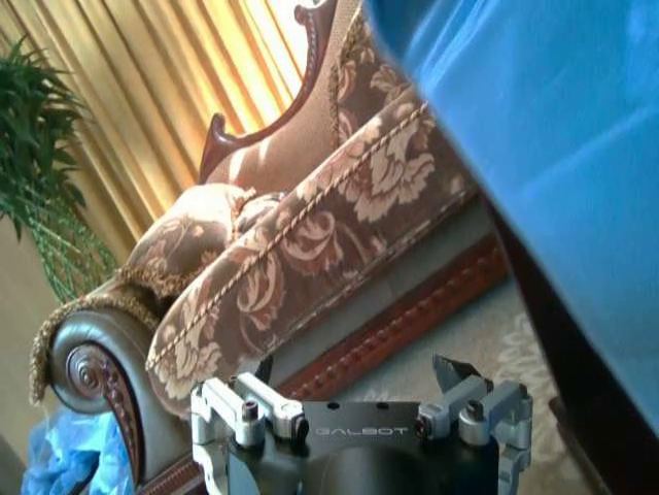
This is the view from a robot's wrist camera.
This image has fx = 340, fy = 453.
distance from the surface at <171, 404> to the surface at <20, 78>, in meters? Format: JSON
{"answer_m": 1.635}
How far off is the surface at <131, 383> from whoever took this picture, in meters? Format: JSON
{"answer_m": 0.955}
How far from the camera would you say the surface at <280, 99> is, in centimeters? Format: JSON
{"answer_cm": 227.2}
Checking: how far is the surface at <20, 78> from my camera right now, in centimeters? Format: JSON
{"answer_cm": 163.2}
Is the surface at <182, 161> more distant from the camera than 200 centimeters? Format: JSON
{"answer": true}
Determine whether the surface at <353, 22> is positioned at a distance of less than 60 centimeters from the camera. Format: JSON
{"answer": false}
